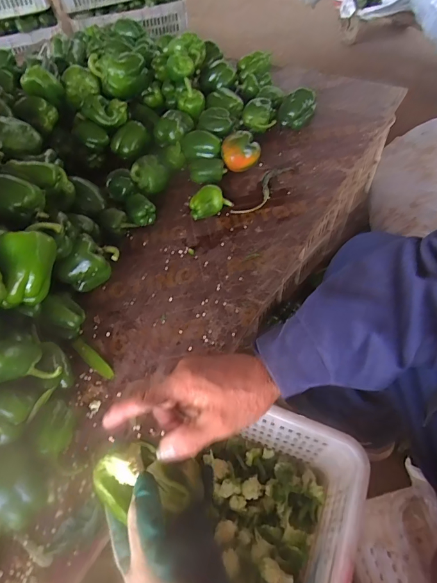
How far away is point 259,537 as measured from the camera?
2.091 feet

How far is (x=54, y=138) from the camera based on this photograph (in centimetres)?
80.0

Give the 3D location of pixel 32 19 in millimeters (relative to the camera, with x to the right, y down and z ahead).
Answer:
(-829, -1215, 1615)

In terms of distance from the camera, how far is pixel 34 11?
1.60 meters

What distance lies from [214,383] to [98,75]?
79.0 centimetres

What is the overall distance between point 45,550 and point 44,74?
2.748ft

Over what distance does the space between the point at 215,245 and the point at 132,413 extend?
369mm

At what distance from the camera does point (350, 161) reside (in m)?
0.74

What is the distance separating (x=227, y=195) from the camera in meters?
0.69

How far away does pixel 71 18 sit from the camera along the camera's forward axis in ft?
5.76

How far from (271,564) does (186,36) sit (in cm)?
109.1

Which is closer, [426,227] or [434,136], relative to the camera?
[426,227]

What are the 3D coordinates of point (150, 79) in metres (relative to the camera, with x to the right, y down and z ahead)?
(-0.168, -0.526, 0.897)

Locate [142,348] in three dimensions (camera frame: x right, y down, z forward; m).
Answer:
(-0.112, 0.085, 0.535)

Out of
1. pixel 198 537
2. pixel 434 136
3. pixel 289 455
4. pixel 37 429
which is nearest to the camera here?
pixel 198 537

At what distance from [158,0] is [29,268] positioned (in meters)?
2.15

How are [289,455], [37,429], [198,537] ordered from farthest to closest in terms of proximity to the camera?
1. [289,455]
2. [37,429]
3. [198,537]

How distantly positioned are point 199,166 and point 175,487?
578mm

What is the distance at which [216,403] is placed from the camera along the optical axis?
312mm

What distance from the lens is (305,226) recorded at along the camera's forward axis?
64.6cm

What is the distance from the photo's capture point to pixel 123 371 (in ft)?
1.68

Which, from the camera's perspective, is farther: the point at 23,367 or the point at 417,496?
the point at 417,496
